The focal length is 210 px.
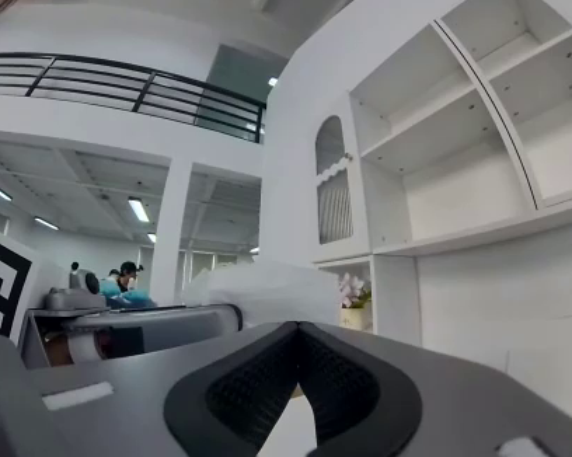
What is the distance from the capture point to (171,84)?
221.5 centimetres

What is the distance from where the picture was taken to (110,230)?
4.349m

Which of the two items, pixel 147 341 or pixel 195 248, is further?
pixel 195 248

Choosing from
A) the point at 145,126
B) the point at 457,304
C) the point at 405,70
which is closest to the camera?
the point at 457,304

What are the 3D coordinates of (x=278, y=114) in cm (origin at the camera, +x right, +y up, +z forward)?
(-9.7, 125.6, 214.5)

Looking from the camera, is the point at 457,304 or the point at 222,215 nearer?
the point at 457,304

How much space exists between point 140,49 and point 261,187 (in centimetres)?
272.3

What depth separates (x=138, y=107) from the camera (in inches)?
77.18

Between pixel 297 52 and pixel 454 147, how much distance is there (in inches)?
93.42

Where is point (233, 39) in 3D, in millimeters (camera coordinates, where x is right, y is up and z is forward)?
(-896, 2986, 2627)

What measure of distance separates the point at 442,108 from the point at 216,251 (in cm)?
530.3

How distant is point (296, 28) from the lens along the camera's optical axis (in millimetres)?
3024

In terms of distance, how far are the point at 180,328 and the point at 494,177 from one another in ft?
2.568

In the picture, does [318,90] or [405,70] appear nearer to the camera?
[405,70]

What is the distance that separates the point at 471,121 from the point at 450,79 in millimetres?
316

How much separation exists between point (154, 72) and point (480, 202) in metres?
3.390

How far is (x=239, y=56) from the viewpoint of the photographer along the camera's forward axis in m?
2.923

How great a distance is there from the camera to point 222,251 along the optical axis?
5.213 m

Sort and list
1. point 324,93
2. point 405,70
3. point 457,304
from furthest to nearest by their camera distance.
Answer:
point 324,93 → point 405,70 → point 457,304

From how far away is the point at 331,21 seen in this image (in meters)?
1.416

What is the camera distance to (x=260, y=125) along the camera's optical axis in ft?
8.656

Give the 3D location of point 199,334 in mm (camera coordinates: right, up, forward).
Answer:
(-52, -64, 119)

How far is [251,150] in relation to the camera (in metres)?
2.326
